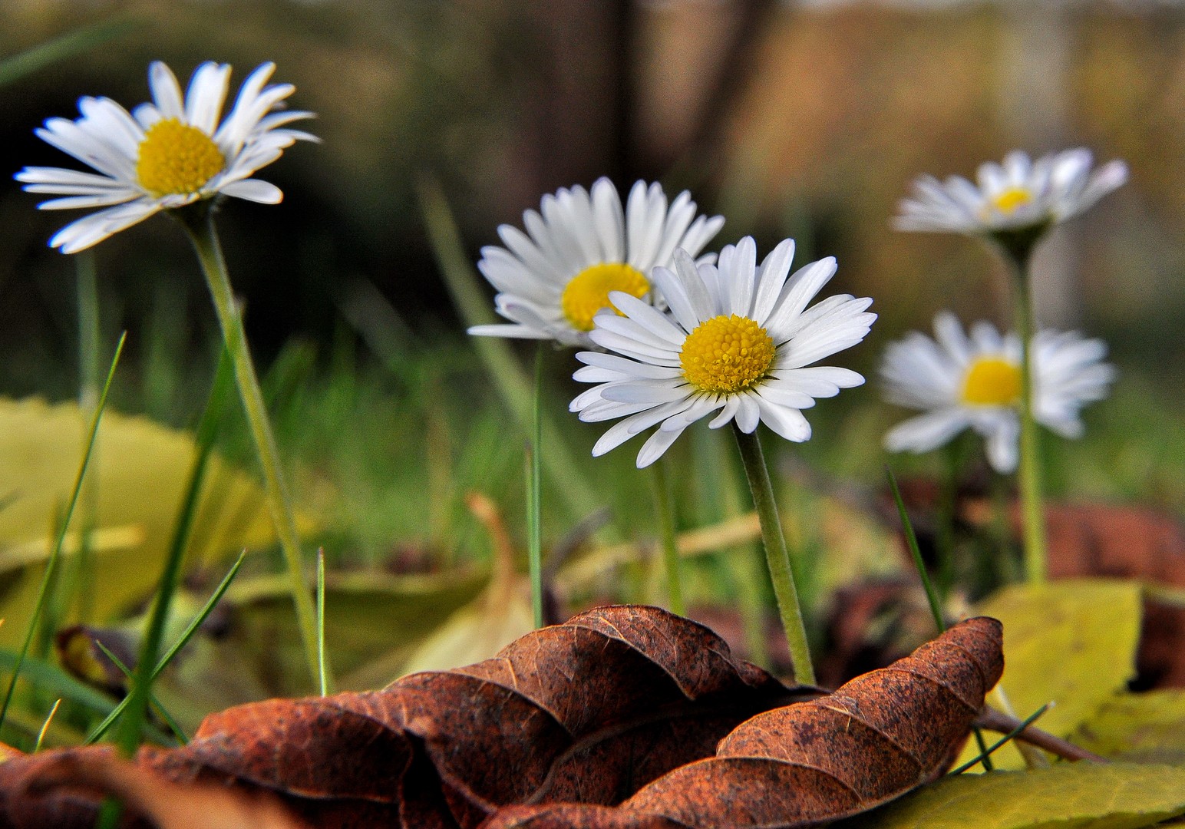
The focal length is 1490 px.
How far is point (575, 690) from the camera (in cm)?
10.6
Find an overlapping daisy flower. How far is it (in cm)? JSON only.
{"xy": [719, 349], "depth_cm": 11.3}
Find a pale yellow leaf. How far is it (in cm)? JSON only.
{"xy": [1063, 650], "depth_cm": 14.6}
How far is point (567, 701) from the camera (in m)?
0.105
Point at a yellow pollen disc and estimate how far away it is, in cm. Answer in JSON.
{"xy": [599, 291], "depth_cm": 12.7}
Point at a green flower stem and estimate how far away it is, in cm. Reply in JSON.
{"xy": [255, 419], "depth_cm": 12.7}
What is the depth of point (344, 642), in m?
0.166
